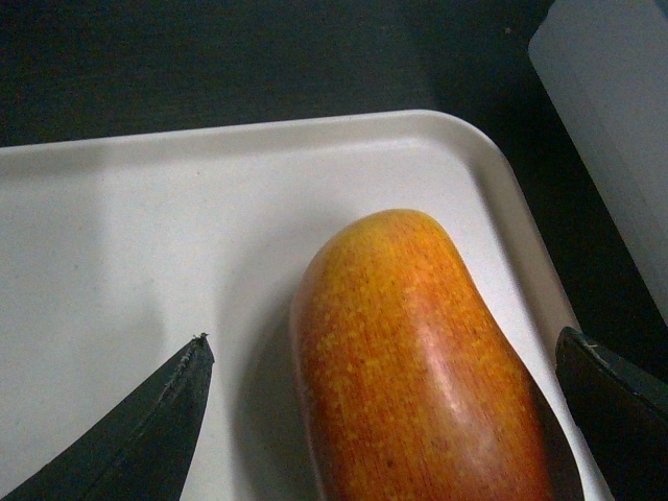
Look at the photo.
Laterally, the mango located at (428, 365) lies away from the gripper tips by 0.8 centimetres to the right.
